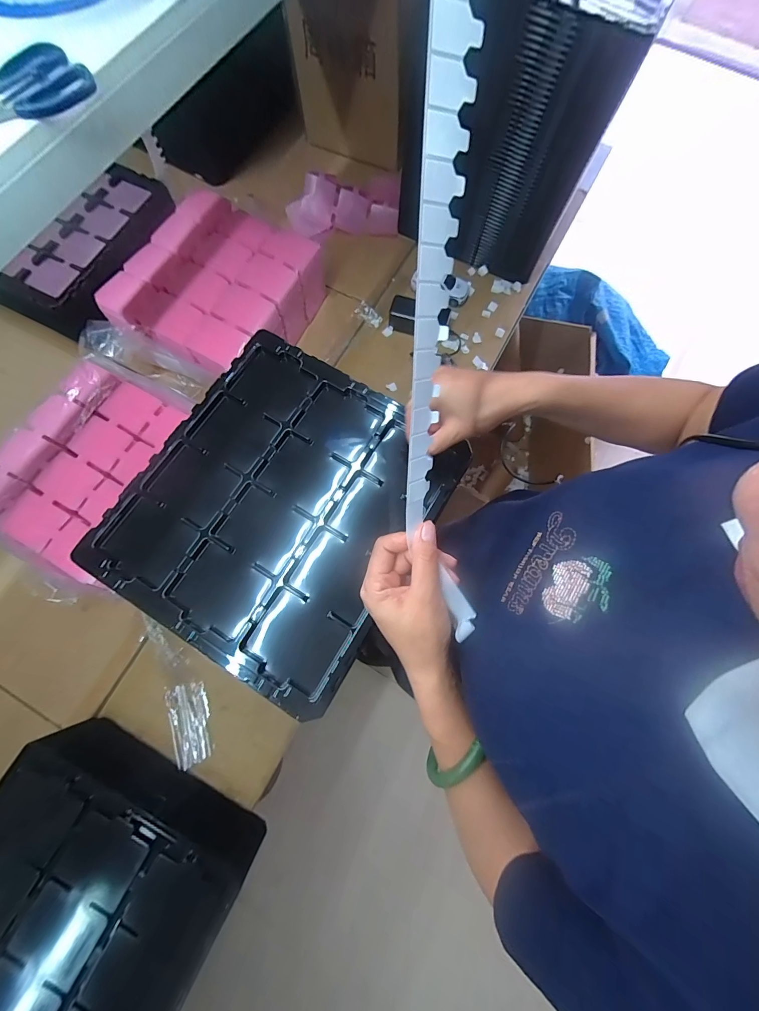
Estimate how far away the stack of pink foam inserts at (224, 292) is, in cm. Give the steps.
Edge pixels: (133, 255), (301, 335)
True span ≈ 37.4 cm
Span in pixels = √((301 − 133)² + (335 − 255)²) = 186 px
Focal length ≈ 360 px
Distance from the camera = focal length × true span / span in pixels = 360 × 37.4 / 186 = 72.4 cm
